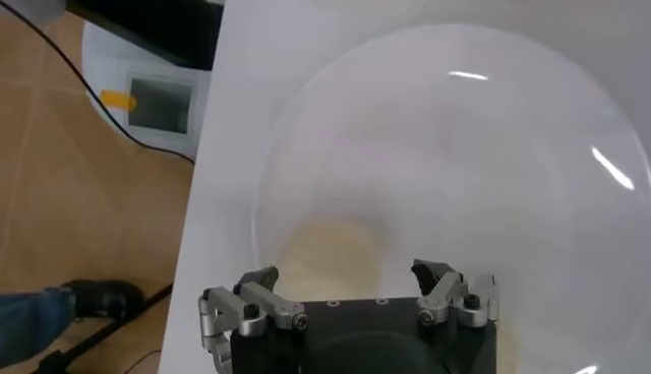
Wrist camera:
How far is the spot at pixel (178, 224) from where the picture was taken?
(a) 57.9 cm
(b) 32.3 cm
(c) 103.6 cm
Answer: c
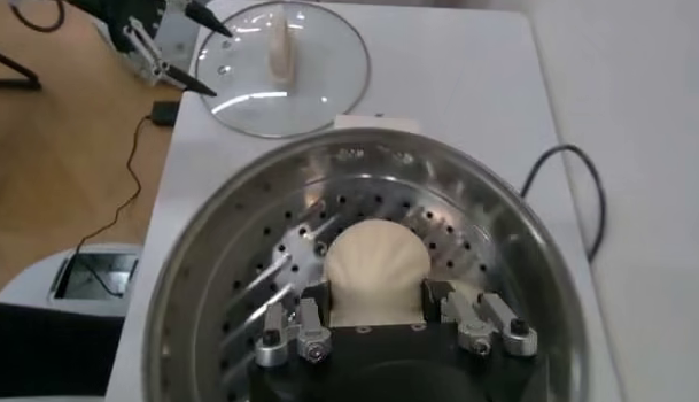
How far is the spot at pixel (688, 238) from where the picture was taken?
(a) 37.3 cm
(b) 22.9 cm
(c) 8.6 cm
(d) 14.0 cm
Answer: a
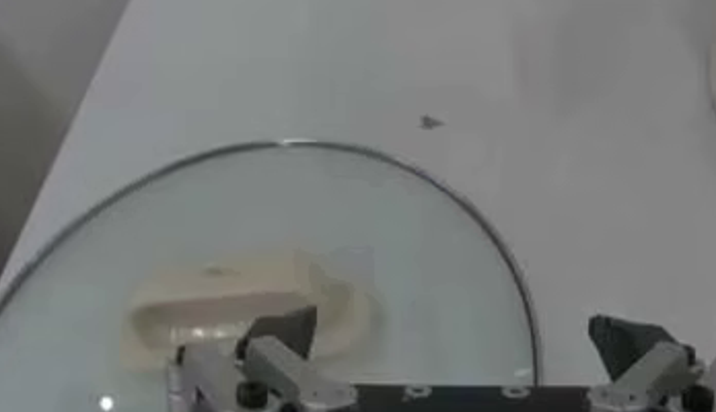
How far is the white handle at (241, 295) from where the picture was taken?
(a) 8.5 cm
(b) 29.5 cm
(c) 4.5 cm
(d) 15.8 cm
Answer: b
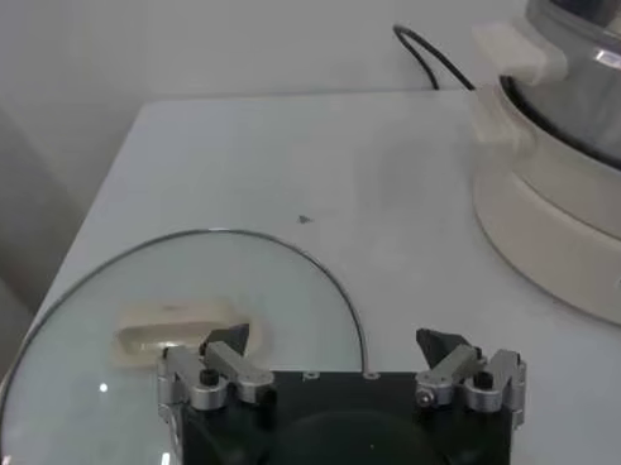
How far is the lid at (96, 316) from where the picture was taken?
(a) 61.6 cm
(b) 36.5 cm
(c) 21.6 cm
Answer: b
